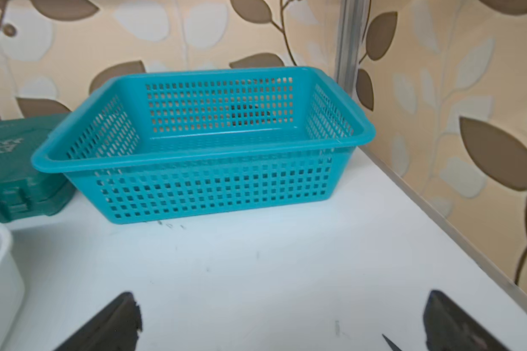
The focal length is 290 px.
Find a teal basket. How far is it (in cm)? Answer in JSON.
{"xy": [299, 127], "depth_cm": 53.7}
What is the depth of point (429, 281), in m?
0.290
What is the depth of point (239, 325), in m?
0.251
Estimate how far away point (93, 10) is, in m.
0.443
